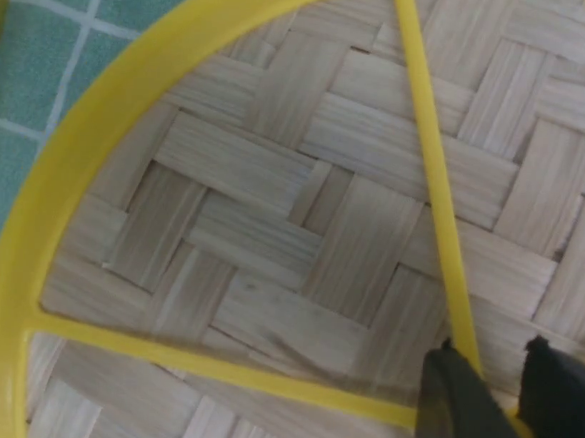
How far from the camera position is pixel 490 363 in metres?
0.20

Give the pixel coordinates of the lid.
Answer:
(256, 211)

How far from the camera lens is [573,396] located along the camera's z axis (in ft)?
0.35

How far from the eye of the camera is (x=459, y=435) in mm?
90

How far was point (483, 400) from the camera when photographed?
100 mm

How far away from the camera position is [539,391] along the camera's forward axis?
0.384ft

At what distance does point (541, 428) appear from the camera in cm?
11.7

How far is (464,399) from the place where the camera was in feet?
0.33

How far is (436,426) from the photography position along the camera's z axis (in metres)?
0.11
